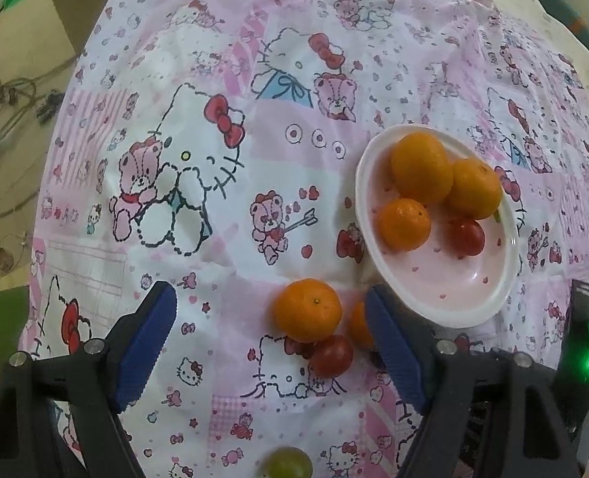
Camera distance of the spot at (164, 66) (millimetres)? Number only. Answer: 215
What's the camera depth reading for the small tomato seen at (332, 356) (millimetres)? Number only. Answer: 187
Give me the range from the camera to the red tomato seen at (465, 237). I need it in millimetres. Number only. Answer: 237
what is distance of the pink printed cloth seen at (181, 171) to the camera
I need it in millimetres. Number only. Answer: 192
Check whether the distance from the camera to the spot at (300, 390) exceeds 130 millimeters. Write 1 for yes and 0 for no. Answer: 1
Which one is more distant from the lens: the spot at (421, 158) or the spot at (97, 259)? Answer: spot at (421, 158)
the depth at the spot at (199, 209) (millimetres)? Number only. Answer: 192
